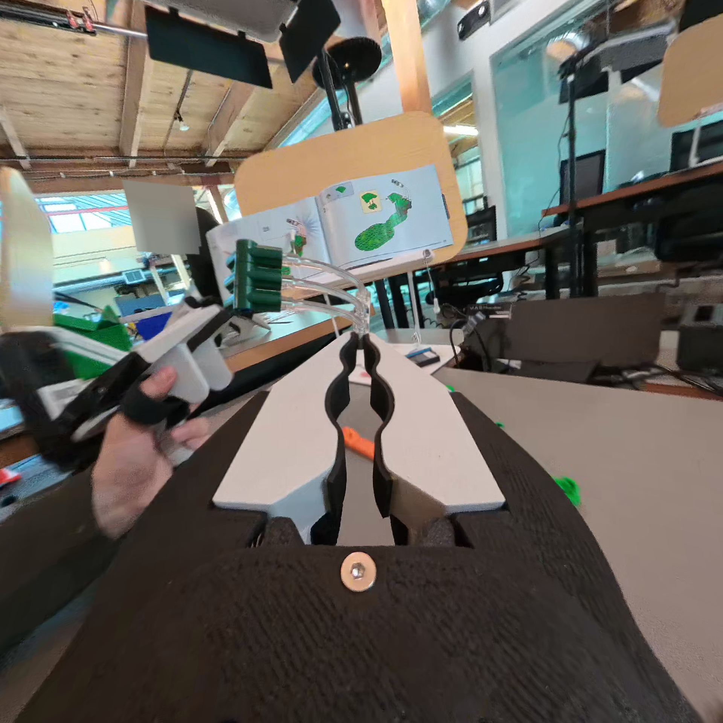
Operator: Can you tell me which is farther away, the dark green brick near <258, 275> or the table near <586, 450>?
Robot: table
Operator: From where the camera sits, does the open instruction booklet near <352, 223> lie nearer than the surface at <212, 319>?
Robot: nope
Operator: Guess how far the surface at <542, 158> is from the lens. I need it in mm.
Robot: 3166
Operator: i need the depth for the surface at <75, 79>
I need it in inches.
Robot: 130.4
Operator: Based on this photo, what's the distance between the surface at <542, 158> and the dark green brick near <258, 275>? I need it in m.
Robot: 4.157
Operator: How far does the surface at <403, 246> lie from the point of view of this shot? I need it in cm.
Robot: 46.5
